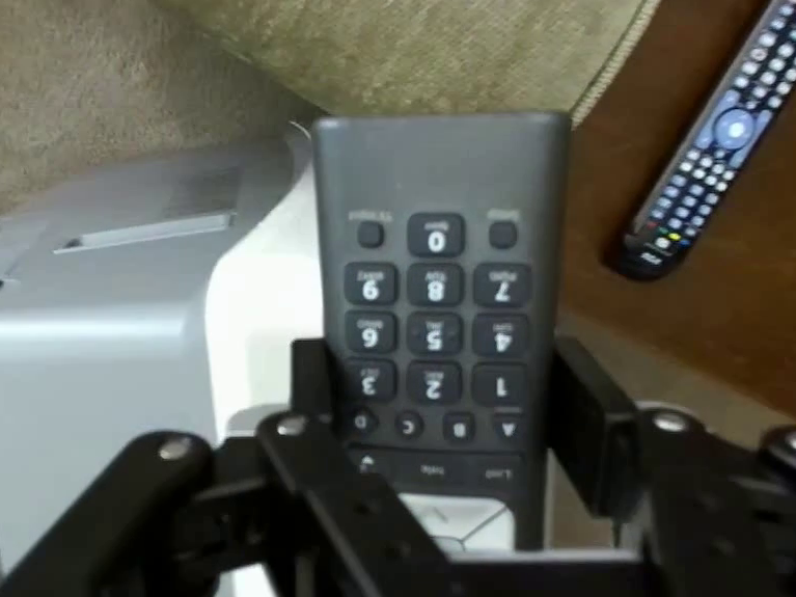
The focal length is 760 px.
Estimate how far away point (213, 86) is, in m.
1.007
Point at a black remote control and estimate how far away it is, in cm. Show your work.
Position in the image: (434, 324)
Edges: (442, 116), (442, 494)
Size in pixels = 494 - 116 = 378 px
Real size ≈ 7.8 cm
Depth = focal length × real size / size in pixels = 760 × 7.8 / 378 = 15.7 cm
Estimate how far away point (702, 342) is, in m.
0.575
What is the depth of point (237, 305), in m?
0.295
